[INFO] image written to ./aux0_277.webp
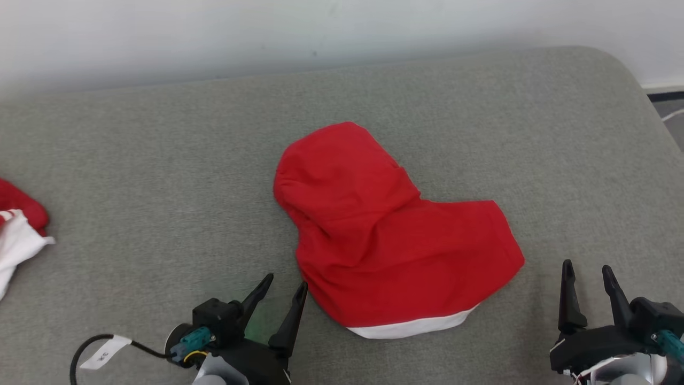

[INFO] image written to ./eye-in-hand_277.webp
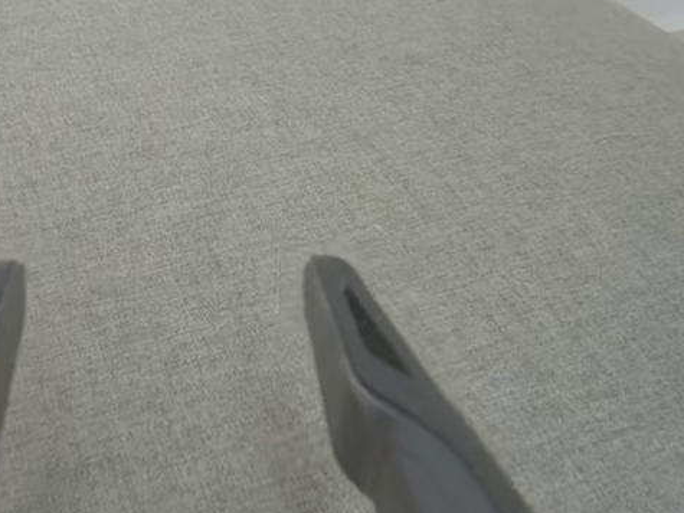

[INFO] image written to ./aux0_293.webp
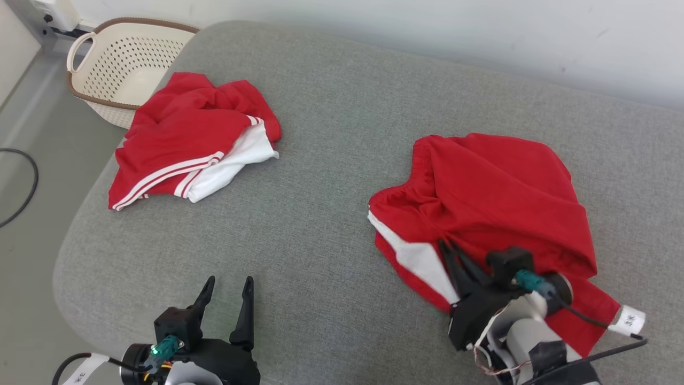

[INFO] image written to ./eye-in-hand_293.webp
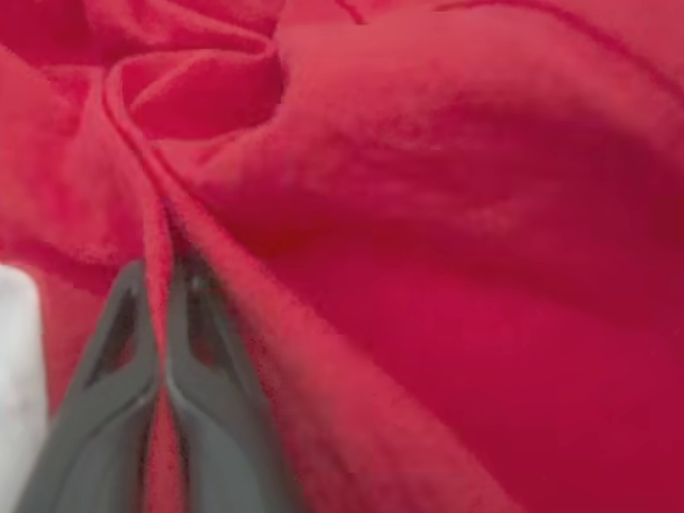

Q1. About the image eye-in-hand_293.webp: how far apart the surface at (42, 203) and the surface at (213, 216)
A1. I get 29 mm.

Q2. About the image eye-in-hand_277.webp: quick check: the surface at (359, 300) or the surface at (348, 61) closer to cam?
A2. The surface at (359, 300) is closer.

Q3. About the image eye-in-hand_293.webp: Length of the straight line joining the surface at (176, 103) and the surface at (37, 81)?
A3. They're about 27 mm apart.

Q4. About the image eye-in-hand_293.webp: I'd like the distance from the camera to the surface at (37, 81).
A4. Somewhere near 117 mm.

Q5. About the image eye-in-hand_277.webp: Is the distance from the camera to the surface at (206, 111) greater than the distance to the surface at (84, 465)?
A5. Yes.

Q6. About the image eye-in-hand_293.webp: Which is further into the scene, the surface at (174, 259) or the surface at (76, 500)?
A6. The surface at (174, 259) is deeper.

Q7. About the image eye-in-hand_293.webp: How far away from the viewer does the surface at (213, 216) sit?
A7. Somewhere near 102 mm.

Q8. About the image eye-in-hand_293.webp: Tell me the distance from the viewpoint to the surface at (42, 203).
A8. 106 mm from the camera.

